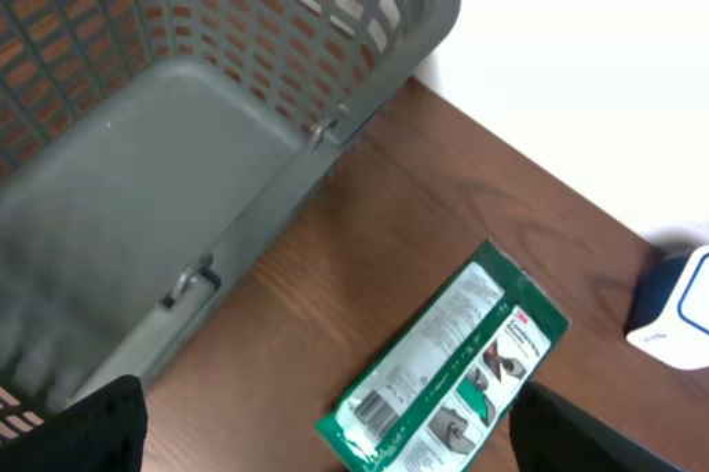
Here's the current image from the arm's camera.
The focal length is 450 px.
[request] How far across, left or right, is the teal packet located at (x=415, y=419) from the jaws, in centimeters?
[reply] Just about 7.9 centimeters right.
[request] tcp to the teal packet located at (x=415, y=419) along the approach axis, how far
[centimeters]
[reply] Looks like 24.3 centimeters.
